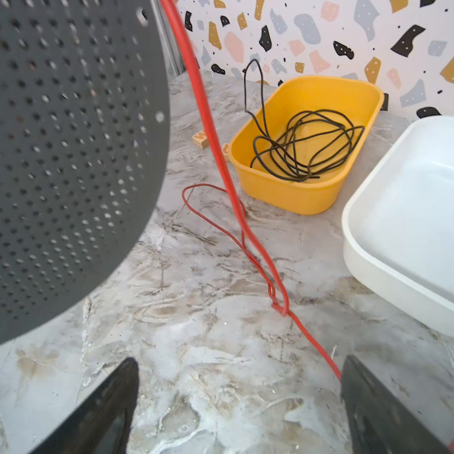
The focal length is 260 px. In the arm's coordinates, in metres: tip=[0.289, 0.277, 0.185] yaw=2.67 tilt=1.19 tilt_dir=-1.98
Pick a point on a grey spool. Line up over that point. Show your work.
Grey spool: pixel (32, 82)
Going straight down, the gripper lands at: (268, 422)
Offset right in the picture ≈ -0.051 m
Offset up in the picture ≈ 0.060 m
Picture right, in the arm's axes = (cos(yaw), sin(yaw)) = (cos(2.67), sin(2.67)) = (-0.891, 0.454)
Picture up, in the arm's axes = (-sin(yaw), cos(yaw)) = (-0.454, -0.891)
Move = offset right × picture right + offset up × picture up = -0.051 × (-0.891, 0.454) + 0.060 × (-0.454, -0.891) = (0.018, -0.077) m
New position = tip + move = (0.289, 0.277) + (0.018, -0.077) = (0.307, 0.200) m
Distance to move = √(0.018² + (-0.077)²) = 0.079 m
Lined up before the move (within 0.02 m)? 0.079 ≥ 0.02, so no
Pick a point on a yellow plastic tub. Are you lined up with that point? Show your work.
Yellow plastic tub: pixel (350, 97)
Going straight down, the gripper lands at: (268, 422)
Offset right in the picture ≈ 0.173 m
Offset up in the picture ≈ 0.398 m
Picture right, in the arm's axes = (cos(yaw), sin(yaw)) = (cos(2.67), sin(2.67)) = (-0.891, 0.454)
Picture up, in the arm's axes = (-sin(yaw), cos(yaw)) = (-0.454, -0.891)
Move = offset right × picture right + offset up × picture up = 0.173 × (-0.891, 0.454) + 0.398 × (-0.454, -0.891) = (-0.335, -0.276) m
New position = tip + move = (0.289, 0.277) + (-0.335, -0.276) = (-0.046, 0.001) m
Distance to move = √((-0.335)² + (-0.276)²) = 0.434 m
Lined up (within 0.02 m)? 0.434 ≥ 0.02, so no
